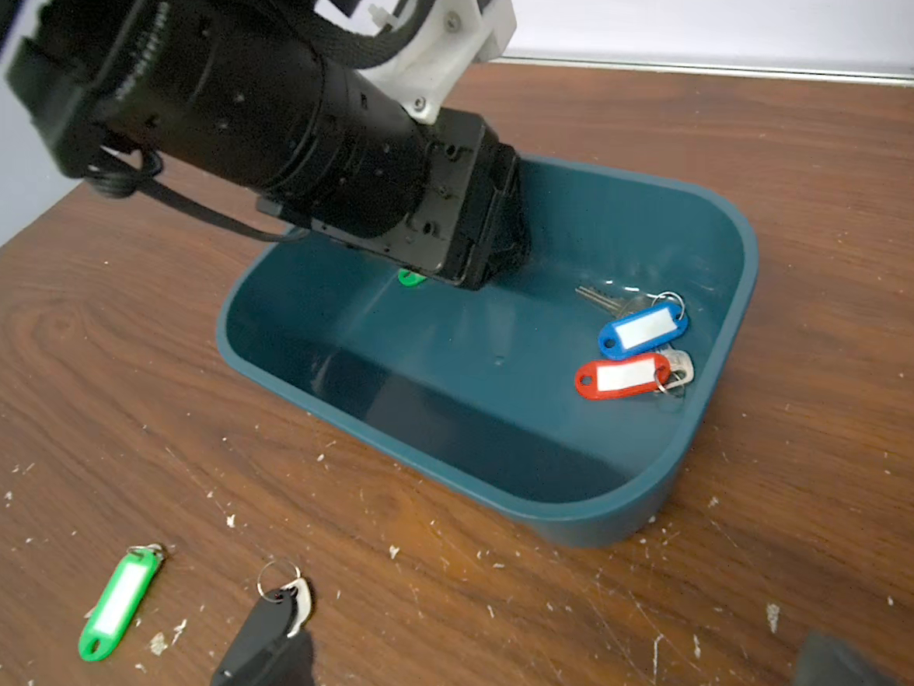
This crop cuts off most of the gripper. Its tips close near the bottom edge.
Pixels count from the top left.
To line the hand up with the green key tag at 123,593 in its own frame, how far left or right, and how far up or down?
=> left by 21.1 cm, down by 12.8 cm
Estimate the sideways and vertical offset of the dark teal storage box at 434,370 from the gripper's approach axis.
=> left by 5.9 cm, down by 5.0 cm
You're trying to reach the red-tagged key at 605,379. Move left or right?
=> right
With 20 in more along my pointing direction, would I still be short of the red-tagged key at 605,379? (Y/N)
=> N
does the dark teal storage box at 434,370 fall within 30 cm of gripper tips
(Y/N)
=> Y
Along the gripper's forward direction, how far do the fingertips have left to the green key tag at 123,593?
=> 12.8 cm
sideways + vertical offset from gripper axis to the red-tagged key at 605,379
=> right by 3.7 cm, down by 3.7 cm
